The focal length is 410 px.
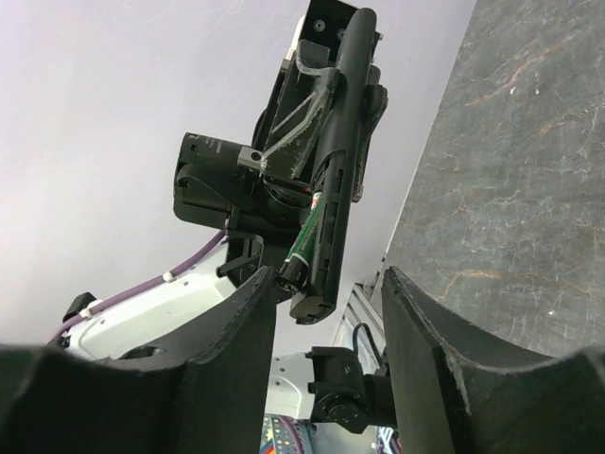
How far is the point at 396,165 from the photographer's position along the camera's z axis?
30.19 inches

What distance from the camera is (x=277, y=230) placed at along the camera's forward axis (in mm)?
354

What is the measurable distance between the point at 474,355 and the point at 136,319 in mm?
377

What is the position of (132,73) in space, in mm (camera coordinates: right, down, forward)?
(-266, -243, 665)

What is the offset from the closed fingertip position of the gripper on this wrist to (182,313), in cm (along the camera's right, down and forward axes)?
(-12.0, 6.3, 23.9)

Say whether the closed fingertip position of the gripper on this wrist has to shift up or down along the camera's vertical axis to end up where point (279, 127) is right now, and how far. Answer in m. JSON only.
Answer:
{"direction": "up", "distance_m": 0.075}

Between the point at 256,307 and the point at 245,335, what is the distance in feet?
0.051

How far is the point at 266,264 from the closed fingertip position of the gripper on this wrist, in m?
0.203

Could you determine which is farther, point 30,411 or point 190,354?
point 190,354

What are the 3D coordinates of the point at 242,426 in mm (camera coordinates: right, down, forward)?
(-12, 40, 82)

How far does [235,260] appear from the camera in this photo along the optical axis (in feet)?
1.204

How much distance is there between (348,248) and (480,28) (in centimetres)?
43.5

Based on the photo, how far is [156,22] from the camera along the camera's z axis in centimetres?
65.1

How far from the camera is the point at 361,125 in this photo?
0.564ft

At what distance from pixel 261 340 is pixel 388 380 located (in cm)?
47.3

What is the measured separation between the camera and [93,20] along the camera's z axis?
2.092 feet

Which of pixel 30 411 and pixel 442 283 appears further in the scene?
pixel 442 283

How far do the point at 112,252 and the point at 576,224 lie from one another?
27.22 inches

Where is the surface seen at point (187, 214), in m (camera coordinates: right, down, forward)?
(-0.093, -0.010, 0.341)

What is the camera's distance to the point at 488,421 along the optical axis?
49 millimetres

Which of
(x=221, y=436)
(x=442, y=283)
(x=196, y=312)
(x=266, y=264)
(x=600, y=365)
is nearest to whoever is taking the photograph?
(x=600, y=365)

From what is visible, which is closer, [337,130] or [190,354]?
[190,354]

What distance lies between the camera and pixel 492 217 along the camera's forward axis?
47.1 centimetres

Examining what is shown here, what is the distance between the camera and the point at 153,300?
15.27 inches

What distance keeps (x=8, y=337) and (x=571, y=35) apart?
94.9 centimetres

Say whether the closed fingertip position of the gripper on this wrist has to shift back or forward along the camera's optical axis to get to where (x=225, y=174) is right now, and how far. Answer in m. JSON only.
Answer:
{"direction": "forward", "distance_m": 0.174}

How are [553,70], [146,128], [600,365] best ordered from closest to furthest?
[600,365], [553,70], [146,128]
